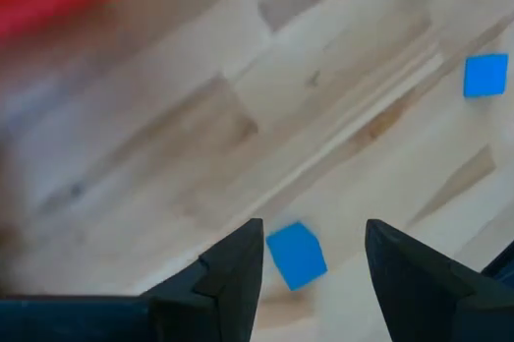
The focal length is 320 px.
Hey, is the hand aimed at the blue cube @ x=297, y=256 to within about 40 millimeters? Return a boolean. false
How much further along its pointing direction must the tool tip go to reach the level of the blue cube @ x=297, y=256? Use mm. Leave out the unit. 109
